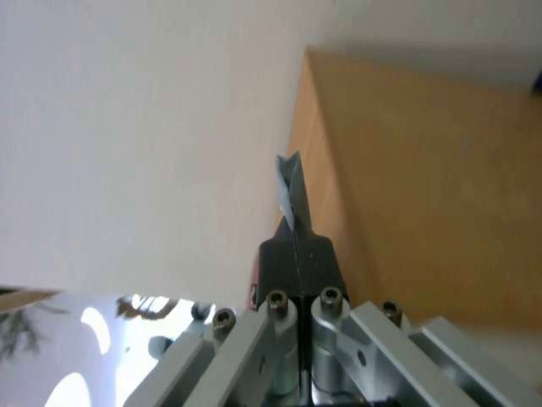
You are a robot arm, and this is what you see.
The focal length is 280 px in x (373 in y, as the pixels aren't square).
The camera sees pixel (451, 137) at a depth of 11 in.
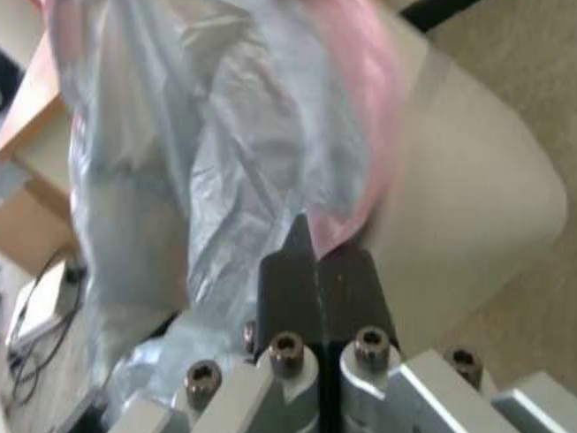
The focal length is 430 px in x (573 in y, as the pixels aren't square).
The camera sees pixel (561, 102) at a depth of 24 in.
